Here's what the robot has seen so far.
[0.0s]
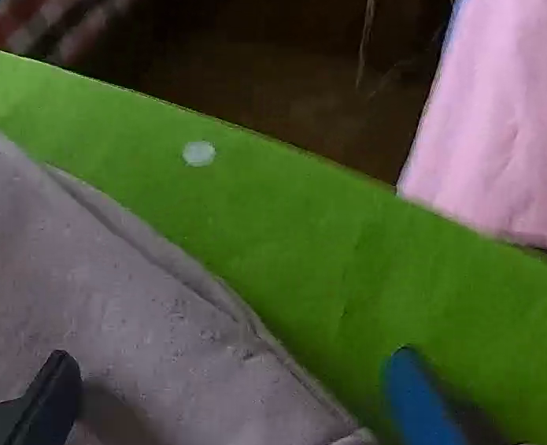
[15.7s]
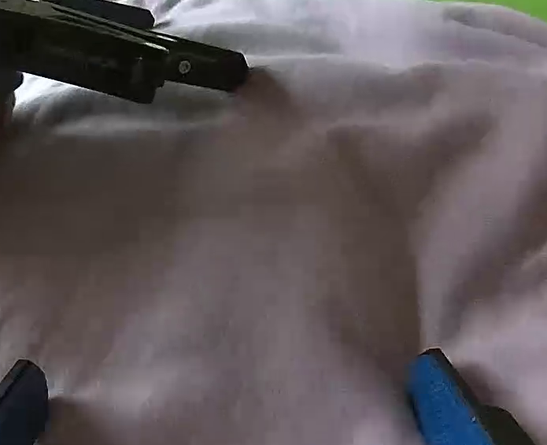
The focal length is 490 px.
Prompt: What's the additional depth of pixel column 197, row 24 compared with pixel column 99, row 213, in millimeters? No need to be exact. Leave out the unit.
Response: 76

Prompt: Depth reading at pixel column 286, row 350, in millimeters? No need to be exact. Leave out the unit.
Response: 124

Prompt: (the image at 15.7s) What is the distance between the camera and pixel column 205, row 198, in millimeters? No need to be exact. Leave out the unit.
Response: 162

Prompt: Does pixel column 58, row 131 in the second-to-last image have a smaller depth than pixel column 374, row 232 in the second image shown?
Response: no

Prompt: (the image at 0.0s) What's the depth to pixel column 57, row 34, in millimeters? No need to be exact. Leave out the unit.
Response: 721

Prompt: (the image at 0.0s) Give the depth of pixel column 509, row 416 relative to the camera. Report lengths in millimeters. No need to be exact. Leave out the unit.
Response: 112

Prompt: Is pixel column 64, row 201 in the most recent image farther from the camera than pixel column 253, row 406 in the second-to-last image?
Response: yes

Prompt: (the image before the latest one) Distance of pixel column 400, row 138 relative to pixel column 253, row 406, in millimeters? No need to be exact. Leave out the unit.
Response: 854

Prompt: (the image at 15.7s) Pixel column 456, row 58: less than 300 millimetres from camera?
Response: yes

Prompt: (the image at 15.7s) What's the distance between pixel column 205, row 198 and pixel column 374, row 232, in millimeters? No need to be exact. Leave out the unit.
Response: 57

